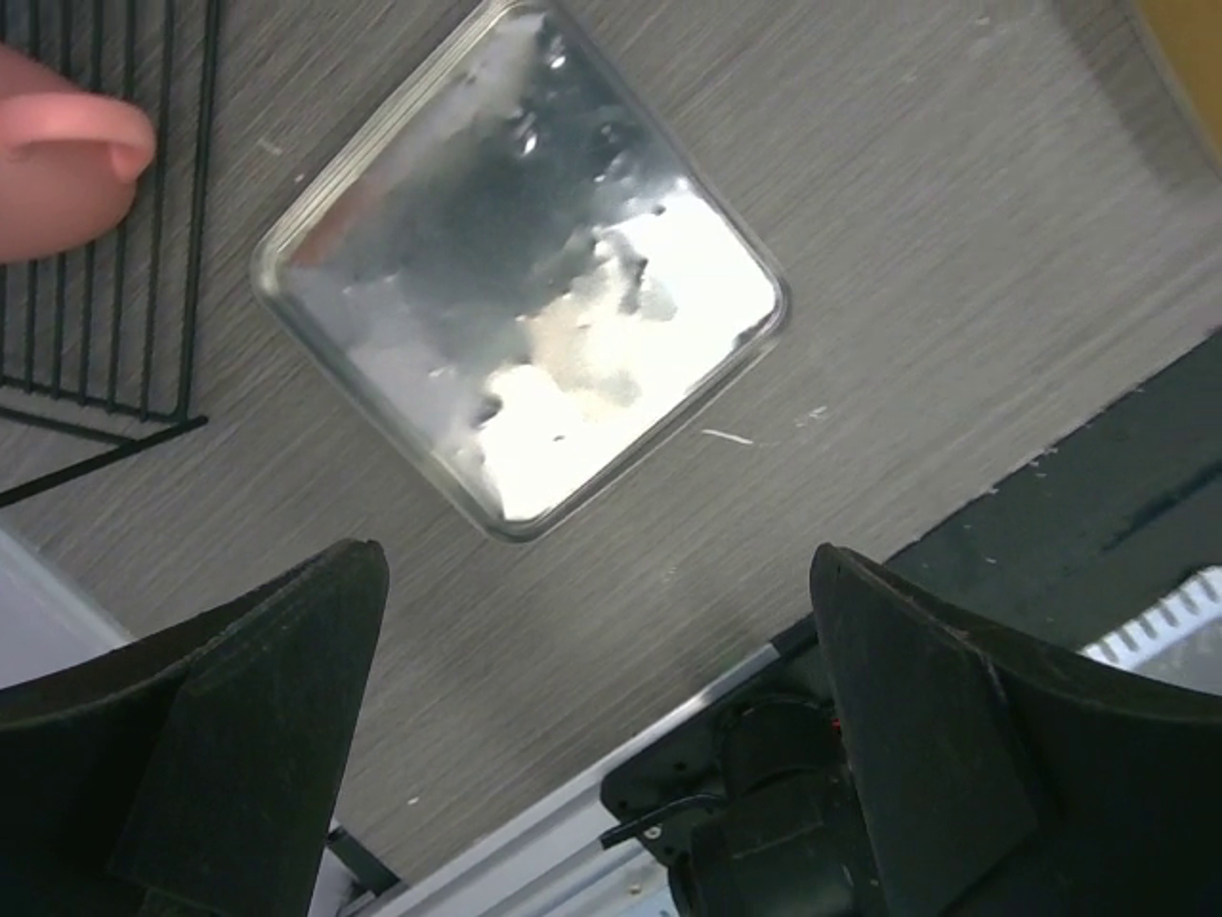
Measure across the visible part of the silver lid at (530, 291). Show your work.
True size ≈ 19.0 cm
Edge pixels: (379, 113), (659, 442)
Apparent size = √((659 - 379)² + (442 - 113)²) = 432 px
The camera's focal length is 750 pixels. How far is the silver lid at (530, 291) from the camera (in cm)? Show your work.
Distance = focal length × true size / apparent size = 750 × 19.0 / 432 = 33.0 cm
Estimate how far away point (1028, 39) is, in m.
0.303
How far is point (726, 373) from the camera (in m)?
0.347
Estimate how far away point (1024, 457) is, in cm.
35.3
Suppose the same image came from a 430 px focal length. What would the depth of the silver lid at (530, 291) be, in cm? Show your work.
Distance = focal length × true size / apparent size = 430 × 19.0 / 432 = 18.9 cm
